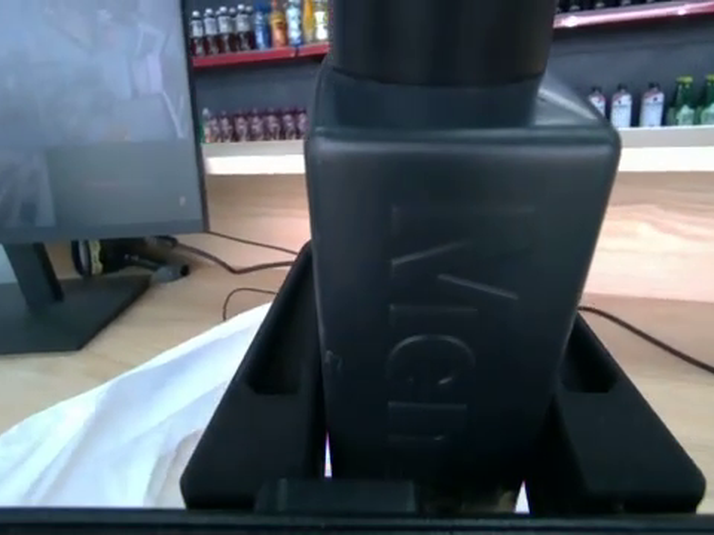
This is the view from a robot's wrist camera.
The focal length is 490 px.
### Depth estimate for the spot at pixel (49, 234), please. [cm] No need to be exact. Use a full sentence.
The distance between the lens and the spot at pixel (49, 234) is 55 centimeters.

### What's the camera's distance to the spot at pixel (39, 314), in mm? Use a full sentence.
The spot at pixel (39, 314) has a depth from the camera of 605 millimeters.

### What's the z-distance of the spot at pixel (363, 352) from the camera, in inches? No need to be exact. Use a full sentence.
The distance from the camera to the spot at pixel (363, 352) is 3 inches.

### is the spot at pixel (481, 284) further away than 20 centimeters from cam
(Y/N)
N.

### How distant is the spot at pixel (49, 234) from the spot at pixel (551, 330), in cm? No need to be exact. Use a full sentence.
The 3D distance between the spot at pixel (551, 330) and the spot at pixel (49, 234) comes to 61 centimeters.

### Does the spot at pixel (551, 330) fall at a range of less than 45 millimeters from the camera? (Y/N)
N.

